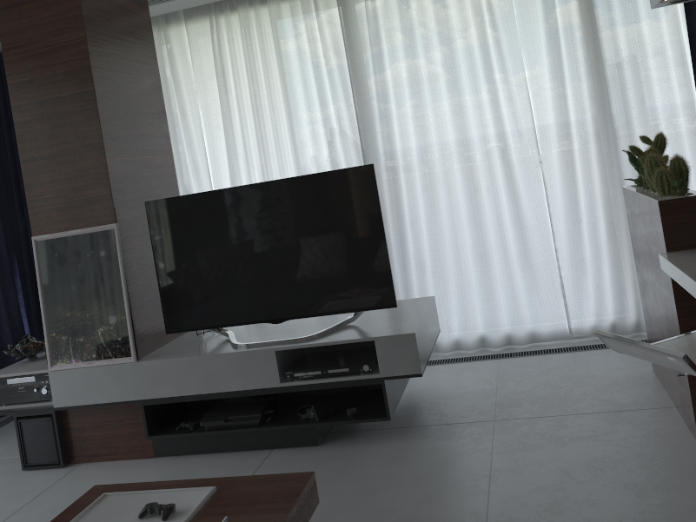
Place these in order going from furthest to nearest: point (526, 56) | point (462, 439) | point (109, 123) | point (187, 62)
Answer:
point (187, 62), point (526, 56), point (109, 123), point (462, 439)

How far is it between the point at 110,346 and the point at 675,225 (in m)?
2.68

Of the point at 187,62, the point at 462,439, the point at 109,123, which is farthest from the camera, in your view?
the point at 187,62

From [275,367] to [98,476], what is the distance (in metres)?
1.04

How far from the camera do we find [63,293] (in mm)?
3944

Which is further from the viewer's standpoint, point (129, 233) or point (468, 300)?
point (468, 300)

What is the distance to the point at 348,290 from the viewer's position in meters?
3.80

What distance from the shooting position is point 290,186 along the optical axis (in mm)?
3782

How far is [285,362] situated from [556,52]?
2.49 meters

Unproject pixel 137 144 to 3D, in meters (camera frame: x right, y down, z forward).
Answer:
(-1.16, -0.64, 4.15)

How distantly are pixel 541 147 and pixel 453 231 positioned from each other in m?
0.76

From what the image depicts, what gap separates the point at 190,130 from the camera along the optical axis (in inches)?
209

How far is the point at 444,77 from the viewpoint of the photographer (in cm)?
487

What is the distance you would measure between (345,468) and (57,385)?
1.59 meters

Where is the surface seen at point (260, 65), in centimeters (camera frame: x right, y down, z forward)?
(-60, -134, 514)

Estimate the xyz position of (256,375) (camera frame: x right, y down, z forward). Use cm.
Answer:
(-44, 54, 374)

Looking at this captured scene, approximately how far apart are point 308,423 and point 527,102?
2407 millimetres

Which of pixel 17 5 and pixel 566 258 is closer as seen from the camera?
pixel 17 5

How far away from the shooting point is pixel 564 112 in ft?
15.3

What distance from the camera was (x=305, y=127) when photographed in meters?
5.14

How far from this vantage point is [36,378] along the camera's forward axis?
13.4ft

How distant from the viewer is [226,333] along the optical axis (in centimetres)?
412

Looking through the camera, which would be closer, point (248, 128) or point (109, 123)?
point (109, 123)
